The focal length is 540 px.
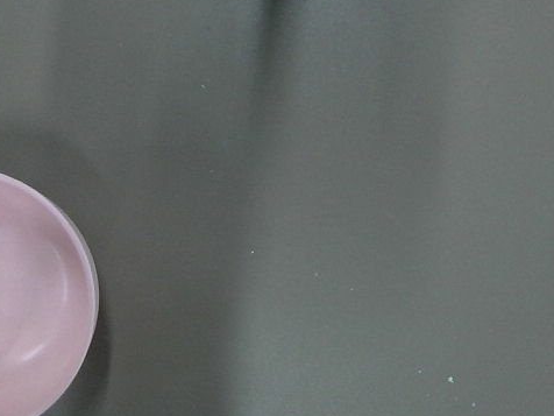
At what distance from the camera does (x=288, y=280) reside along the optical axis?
0.319 meters

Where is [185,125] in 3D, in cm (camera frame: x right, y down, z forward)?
(-5.4, -4.9, 31.6)

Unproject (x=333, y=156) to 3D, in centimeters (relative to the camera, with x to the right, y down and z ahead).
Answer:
(3.3, -3.0, 31.9)

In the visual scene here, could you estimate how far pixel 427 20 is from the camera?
1.050 ft

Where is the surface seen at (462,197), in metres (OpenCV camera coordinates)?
(0.109, -0.006, 0.322)

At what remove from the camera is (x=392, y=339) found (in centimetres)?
32.1

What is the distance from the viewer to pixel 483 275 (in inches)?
12.70

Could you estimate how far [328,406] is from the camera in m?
0.320

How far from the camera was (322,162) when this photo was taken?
0.319 meters

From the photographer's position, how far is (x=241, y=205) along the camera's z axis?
31.8 cm

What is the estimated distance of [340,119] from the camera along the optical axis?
319 millimetres

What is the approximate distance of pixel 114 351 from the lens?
31.7cm

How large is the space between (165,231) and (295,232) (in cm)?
7.7

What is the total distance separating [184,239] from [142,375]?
84 mm

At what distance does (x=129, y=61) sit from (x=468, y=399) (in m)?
0.281

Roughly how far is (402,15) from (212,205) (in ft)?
0.520

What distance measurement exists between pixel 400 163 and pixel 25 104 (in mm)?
226

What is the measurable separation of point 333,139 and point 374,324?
0.111m
